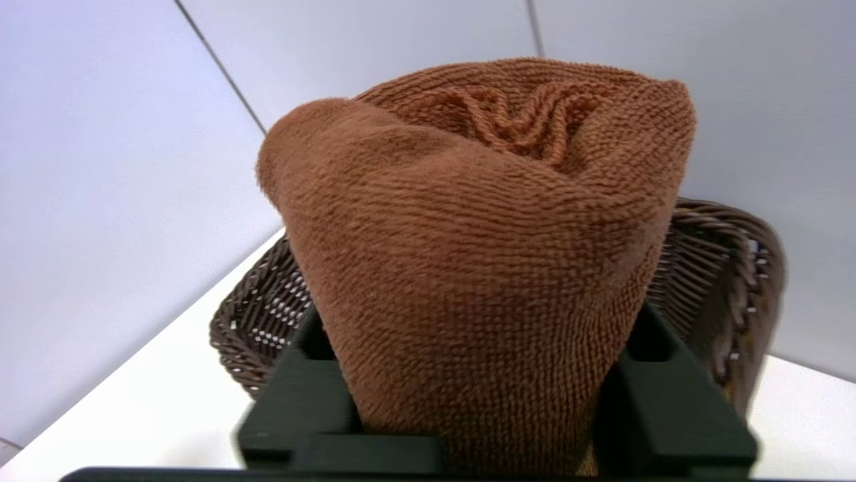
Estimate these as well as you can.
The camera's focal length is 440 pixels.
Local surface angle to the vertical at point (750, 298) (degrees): 86°
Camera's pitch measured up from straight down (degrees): 53°
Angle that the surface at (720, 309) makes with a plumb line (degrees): 18°
